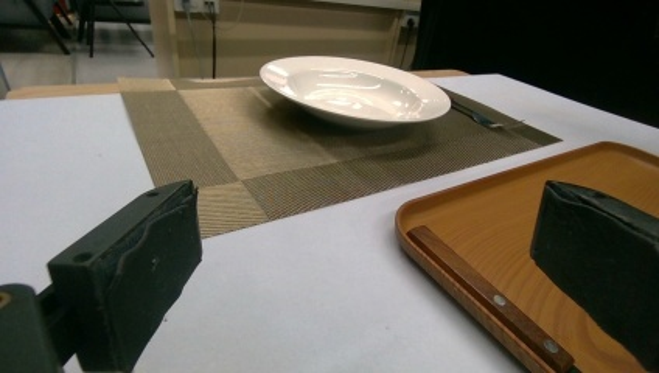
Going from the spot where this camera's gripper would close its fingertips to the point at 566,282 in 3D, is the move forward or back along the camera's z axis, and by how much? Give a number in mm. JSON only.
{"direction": "back", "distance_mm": 31}

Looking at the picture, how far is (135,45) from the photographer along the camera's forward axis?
9.866ft

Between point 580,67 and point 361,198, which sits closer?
point 361,198

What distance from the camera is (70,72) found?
7.381 ft

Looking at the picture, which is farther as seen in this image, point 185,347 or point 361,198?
point 361,198

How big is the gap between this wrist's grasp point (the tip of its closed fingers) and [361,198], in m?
0.145

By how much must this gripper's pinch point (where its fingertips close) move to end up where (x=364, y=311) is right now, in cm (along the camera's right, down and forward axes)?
(0.8, 6.1, 5.9)

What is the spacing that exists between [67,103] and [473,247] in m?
0.374

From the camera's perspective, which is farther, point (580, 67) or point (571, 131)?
point (580, 67)

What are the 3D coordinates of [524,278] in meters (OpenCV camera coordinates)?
(0.118, 0.056, 0.202)

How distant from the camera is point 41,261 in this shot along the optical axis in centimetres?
16.7

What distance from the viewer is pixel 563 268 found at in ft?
0.265

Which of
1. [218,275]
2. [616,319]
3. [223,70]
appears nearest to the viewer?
[616,319]

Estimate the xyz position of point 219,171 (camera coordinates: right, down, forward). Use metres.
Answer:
(-0.083, -0.011, 0.257)

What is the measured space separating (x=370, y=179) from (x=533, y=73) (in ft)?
3.921

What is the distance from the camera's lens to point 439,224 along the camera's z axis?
236mm

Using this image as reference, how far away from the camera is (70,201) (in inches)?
8.14

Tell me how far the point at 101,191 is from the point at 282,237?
0.403 feet

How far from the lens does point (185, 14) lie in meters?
1.338

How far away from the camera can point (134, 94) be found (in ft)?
1.175

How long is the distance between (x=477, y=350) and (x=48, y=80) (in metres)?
2.782

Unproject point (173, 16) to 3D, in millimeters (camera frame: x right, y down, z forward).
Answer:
(-618, -675, 1324)

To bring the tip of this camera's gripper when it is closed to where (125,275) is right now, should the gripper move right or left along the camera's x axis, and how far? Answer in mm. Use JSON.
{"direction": "left", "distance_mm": 46}

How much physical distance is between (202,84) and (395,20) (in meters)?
1.795

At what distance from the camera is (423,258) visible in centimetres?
18.9

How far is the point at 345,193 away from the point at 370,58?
6.158 feet

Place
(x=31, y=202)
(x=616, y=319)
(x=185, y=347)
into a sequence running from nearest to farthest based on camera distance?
(x=616, y=319)
(x=185, y=347)
(x=31, y=202)
